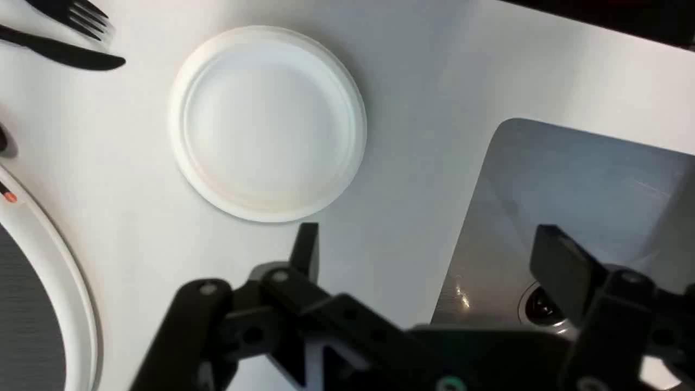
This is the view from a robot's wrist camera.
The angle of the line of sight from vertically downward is 19 deg.
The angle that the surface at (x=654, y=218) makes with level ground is 5 deg.
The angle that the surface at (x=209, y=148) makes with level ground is 9 deg.
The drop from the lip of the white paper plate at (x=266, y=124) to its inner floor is 0.4 inches.
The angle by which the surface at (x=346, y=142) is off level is 23 deg.
